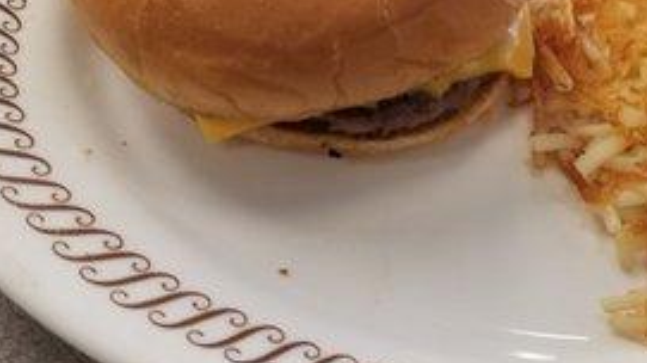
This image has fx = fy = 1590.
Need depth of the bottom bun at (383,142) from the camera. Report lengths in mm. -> I'd estimate 374 mm.
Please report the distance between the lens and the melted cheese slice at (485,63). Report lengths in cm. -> The camera is 37.9 cm from the melted cheese slice at (485,63).
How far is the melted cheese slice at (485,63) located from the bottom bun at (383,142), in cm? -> Close to 3.1 cm.
